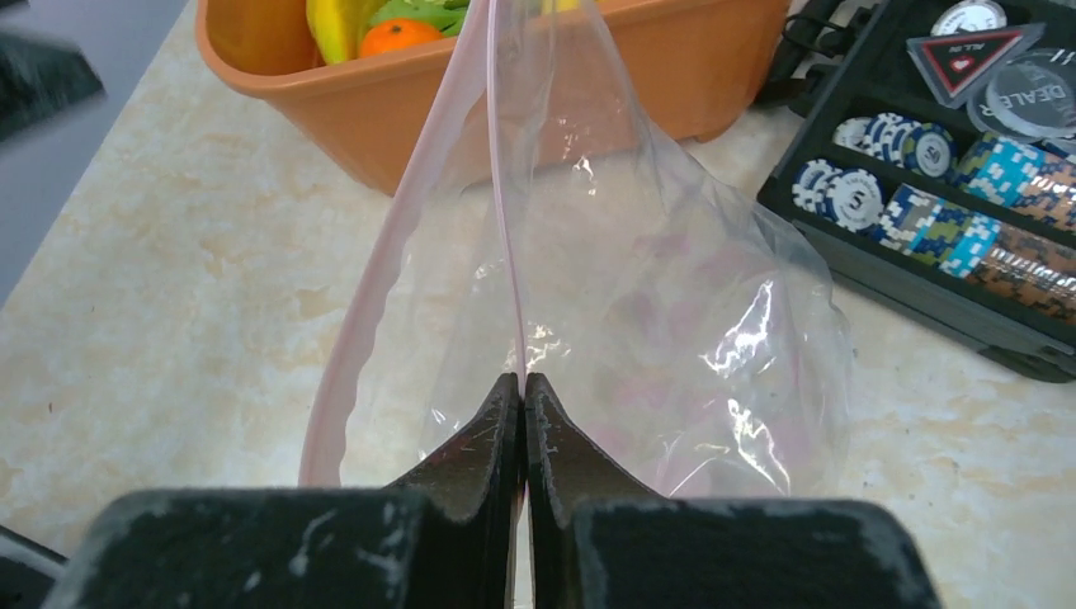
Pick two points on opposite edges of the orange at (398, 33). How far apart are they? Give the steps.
Real span ≈ 5.5 cm
Endpoints: (361, 42), (432, 26)
Apparent span = √((432 - 361)² + (42 - 26)²) = 73 px
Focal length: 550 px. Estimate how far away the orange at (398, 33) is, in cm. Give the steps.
Depth = focal length · real span / apparent span = 550 · 5.5 / 73 = 41.4 cm
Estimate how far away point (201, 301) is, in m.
0.475
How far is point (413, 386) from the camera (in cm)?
41.0
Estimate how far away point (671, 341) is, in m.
0.380
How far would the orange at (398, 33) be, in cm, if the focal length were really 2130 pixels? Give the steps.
Depth = focal length · real span / apparent span = 2130 · 5.5 / 73 = 160.5 cm
